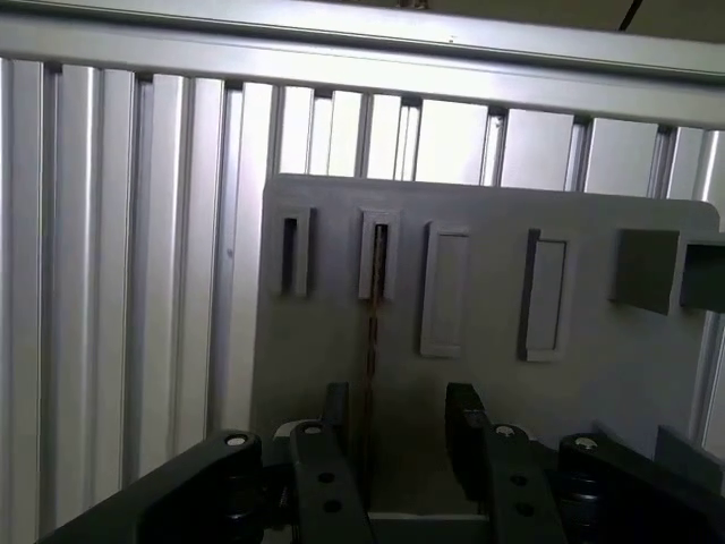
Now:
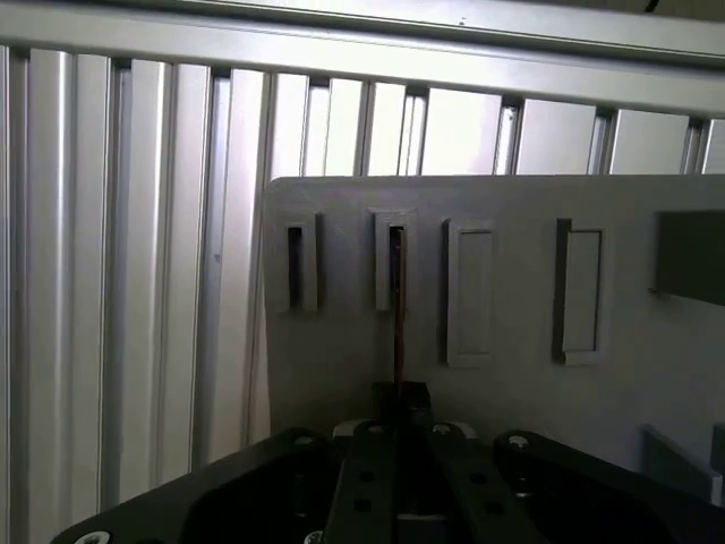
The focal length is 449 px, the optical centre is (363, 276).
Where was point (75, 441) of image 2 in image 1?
[99, 422]
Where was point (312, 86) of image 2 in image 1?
[316, 98]
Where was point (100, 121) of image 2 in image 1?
[124, 129]
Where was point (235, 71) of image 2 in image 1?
[246, 84]
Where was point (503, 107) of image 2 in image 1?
[490, 115]
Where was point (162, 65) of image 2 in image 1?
[181, 79]
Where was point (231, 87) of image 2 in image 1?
[243, 99]
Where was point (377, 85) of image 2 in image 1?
[375, 96]
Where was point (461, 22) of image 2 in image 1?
[451, 39]
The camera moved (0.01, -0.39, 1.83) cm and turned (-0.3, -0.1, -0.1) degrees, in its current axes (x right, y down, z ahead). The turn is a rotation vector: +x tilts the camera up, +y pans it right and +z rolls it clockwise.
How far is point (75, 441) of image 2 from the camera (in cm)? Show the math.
Same point in image 1: (99, 422)
Lens distortion: small
With the camera's turn undone = (99, 422) rotated by (0.3, 0.1, 0.1) degrees = (100, 419)
Parallax in x = 100 - 75 = 25 px
Pixels from centre = 100 - 363 = -263 px
Depth = (focal length * move right - pixels from centre * move ahead) / parallax = (449 * 0.01 - (-263) * 1.83) / 25 = (4.49 - (-481.29)) / 25 = 485.78 / 25 = 19.4 cm
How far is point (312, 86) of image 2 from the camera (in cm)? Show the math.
Same point in image 1: (316, 98)
Lens distortion: small
With the camera's turn undone = (316, 98) rotated by (0.3, 0.1, 0.1) degrees = (317, 95)
Parallax in y = 95 - 86 = 9 px, too small to triangulate
Depth by eye ≈ 18.0 cm
